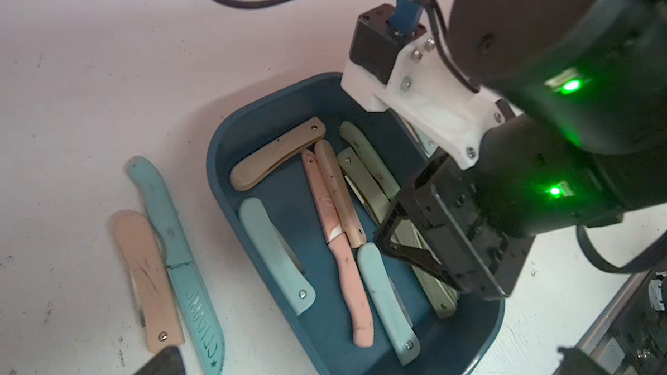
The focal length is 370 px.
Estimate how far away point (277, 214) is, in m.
0.319
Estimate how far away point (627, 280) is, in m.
0.435
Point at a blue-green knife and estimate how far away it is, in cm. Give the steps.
Position in the image: (195, 304)
Endpoints: (138, 156), (221, 373)
Apparent size = √((221 - 138)² + (373 - 156)²) = 232 px
Physical size ≈ 16.3 cm
Depth = focal length · physical size / apparent size = 370 · 16.3 / 232 = 26.0 cm
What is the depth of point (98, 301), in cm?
25.4
